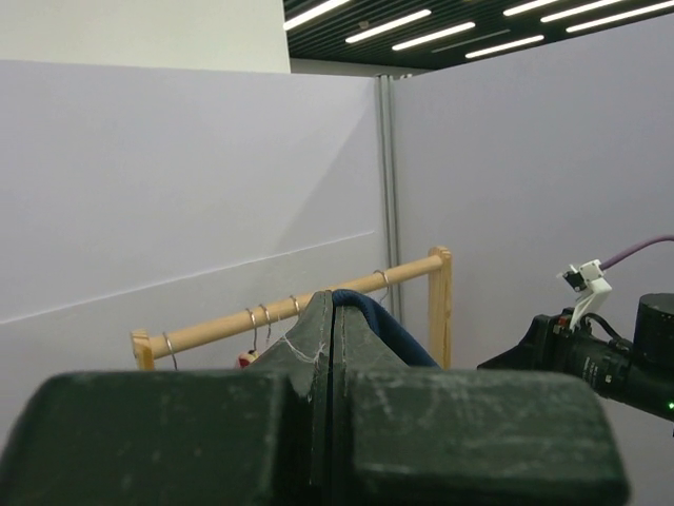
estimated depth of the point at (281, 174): 84.2 cm
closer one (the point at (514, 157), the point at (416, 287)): the point at (514, 157)
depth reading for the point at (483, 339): 93.3 cm
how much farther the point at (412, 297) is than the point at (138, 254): 38.3 cm
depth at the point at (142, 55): 74.9 cm
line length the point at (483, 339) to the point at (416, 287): 20.9 cm
